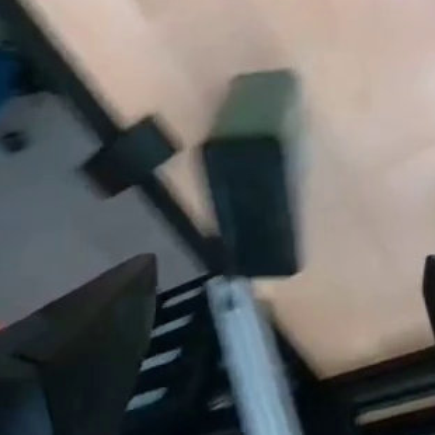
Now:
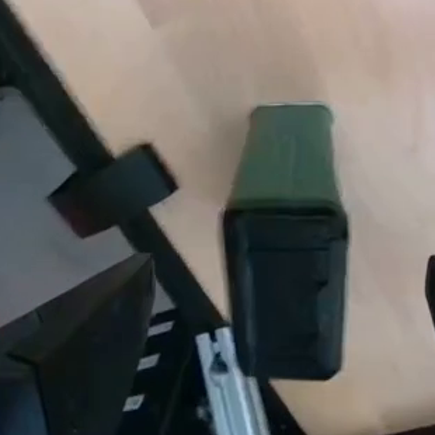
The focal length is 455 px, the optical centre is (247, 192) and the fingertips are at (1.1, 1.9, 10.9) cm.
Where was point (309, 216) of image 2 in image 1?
[264, 144]
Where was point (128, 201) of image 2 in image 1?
[138, 165]
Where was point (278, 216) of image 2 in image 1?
[238, 145]
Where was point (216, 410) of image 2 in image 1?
[231, 341]
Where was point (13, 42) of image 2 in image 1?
[41, 41]
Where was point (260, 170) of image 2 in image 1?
[227, 117]
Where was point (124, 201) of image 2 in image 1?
[134, 165]
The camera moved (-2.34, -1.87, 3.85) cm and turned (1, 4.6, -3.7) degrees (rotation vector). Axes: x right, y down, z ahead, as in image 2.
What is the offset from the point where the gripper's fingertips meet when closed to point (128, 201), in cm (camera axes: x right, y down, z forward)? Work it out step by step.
Match in image 1: (138, 165)
Lens distortion: small
Without the rotation = (138, 165) rotated by (-1, -4.6, 3.7) degrees = (100, 164)
Disparity in y = 164 - 201 = -37 px
Pixels from centre = 164 - 192 = -28 px
Depth = (focal length * move down - pixels from centre * move ahead) / disparity = (455 * (-1.87) - (-28) * 3.85) / (-37) = (-850.85 - (-107.8)) / (-37) = -743.05 / (-37) = 20.1 cm
Right of the camera = (x - centre x) * depth / focal length = (128 - 247) * 20.1 / 455 = -5.3 cm
Down from the camera = (y - centre y) * depth / focal length = (201 - 192) * 20.1 / 455 = 0.4 cm
Offset = (right, down, depth) - fingertips = (-5.3, 0.4, 20.1) - (1.1, 1.9, 10.9) = (-6.4, -1.5, 9.2) cm
If I closed now, would that point be between the fingertips? no
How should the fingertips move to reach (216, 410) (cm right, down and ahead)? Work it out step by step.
Match in image 1: (231, 341)
Lens distortion: small
Without the rotation = (231, 341) rotated by (-1, -4.6, 3.7) degrees = (184, 348)
Disparity in y = 348 - 410 = -62 px
Pixels from centre = 348 - 192 = 156 px
Depth = (focal length * move down - pixels from centre * move ahead) / disparity = (455 * (-1.87) - 156 * 3.85) / (-62) = (-850.85 - 600.6) / (-62) = -1451.45 / (-62) = 23.4 cm
Right of the camera = (x - centre x) * depth / focal length = (216 - 247) * 23.4 / 455 = -1.6 cm
Down from the camera = (y - centre y) * depth / focal length = (410 - 192) * 23.4 / 455 = 11.2 cm
Offset = (right, down, depth) - fingertips = (-1.6, 11.2, 23.4) - (1.1, 1.9, 10.9) = (-2.7, 9.3, 12.5) cm
If I closed now, would that point be between the fingertips? no
